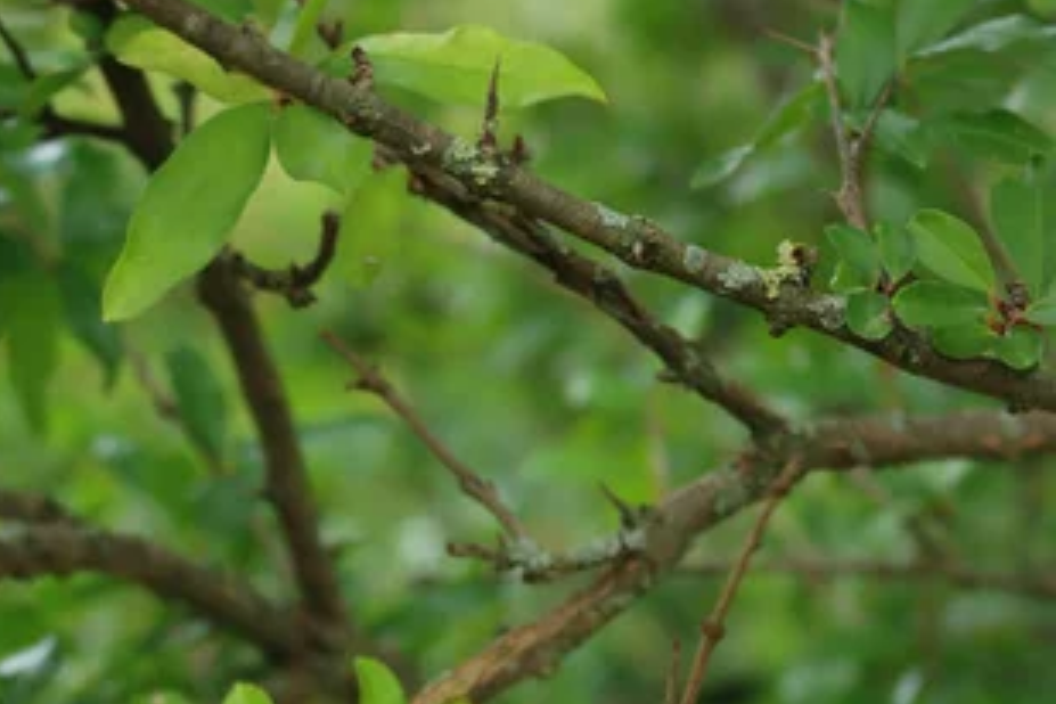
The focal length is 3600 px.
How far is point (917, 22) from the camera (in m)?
0.718
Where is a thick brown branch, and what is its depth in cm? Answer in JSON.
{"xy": [70, 562], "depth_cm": 78.4}
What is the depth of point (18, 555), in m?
0.773
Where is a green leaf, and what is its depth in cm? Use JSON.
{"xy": [476, 66], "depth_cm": 63.4}
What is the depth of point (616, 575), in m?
0.693
